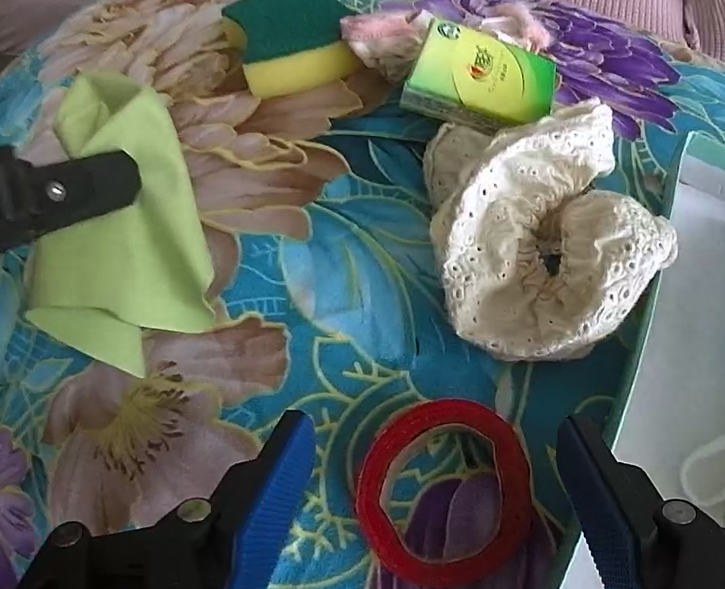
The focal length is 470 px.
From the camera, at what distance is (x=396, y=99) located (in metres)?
0.227

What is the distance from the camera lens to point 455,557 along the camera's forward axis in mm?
126

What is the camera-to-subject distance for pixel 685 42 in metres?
0.311

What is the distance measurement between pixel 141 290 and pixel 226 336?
1.72 inches

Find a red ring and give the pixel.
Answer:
[444, 495]

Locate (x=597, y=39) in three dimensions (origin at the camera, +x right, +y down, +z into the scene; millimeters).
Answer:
(148, -170, 245)

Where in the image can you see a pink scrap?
[378, 33]

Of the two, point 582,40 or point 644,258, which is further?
point 582,40

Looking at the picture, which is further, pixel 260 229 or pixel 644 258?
pixel 260 229

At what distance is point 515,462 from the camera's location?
0.430 feet

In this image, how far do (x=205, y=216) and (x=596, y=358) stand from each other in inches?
6.71

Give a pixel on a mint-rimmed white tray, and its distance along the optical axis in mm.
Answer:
(700, 304), 148 mm

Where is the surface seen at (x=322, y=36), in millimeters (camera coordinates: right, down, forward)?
(-25, -133, 216)

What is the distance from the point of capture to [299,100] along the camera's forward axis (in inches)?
9.11

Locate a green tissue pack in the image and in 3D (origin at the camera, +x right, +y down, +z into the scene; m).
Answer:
(481, 79), at (0.048, -0.091, 0.178)

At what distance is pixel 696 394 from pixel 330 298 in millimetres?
140

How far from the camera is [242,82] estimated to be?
9.72 inches

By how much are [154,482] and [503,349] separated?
12.9cm

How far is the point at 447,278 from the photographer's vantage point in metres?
0.146

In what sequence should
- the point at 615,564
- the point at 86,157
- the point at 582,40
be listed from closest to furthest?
the point at 615,564 < the point at 86,157 < the point at 582,40

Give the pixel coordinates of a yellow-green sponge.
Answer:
(291, 45)

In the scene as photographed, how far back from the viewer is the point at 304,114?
225mm
